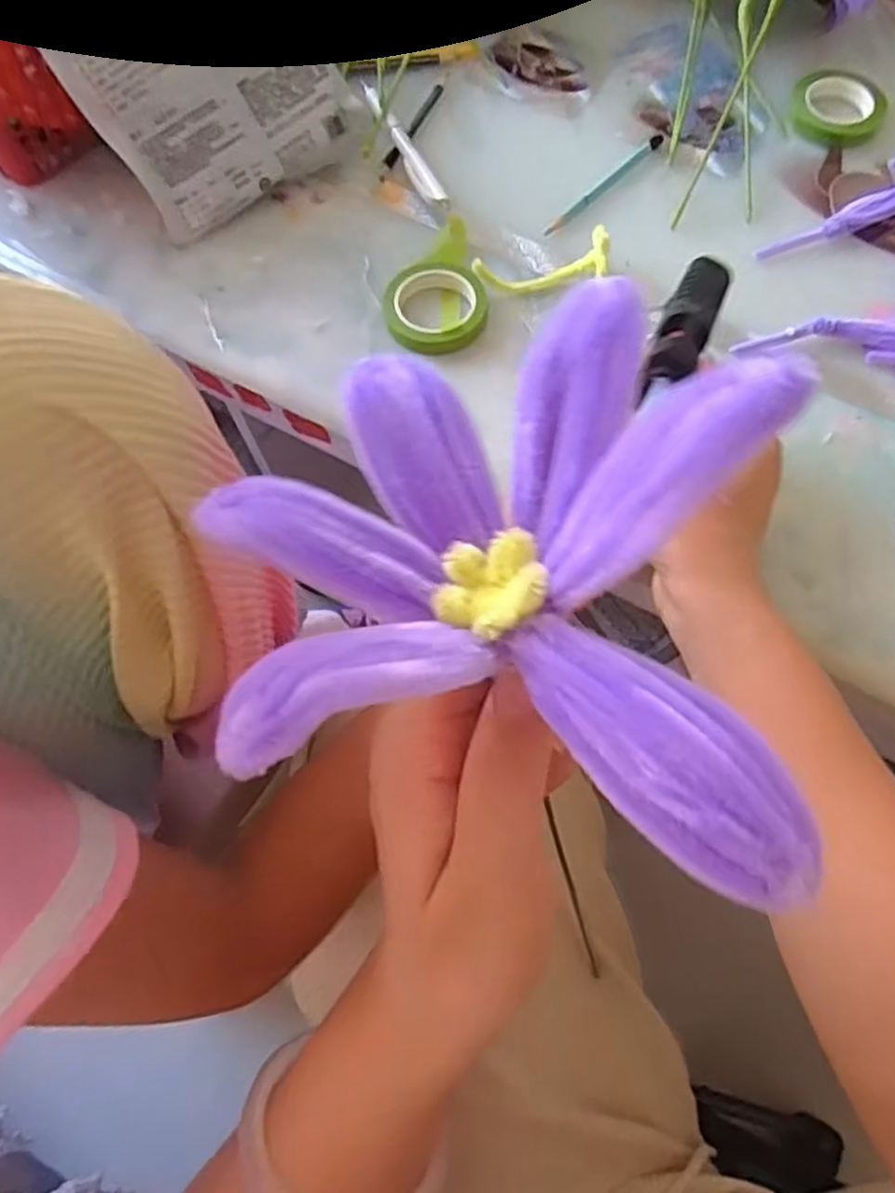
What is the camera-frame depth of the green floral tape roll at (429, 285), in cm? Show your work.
Opposite edges: (450, 216), (450, 353)
True size across the line of sight: about 8.5 cm
Size in the image = 353 - 216 = 137 px
Focal length: about 740 px
Depth = focal length * true size / size in the image = 740 * 8.5 / 137 = 45.9 cm
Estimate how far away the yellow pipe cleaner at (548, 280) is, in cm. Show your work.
Opposite edges: (476, 276), (610, 239)
True size across the line of sight: about 8.6 cm
Size in the image = sqrt((610 - 476)^2 + (276 - 239)^2) = 139 px
Depth = focal length * true size / size in the image = 740 * 8.6 / 139 = 45.8 cm
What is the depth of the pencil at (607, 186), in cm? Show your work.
Opposite edges: (545, 236), (664, 135)
True size across the line of sight: about 10.6 cm
Size in the image = sqrt((664 - 545)^2 + (236 - 135)^2) = 156 px
Depth = focal length * true size / size in the image = 740 * 10.6 / 156 = 50.3 cm
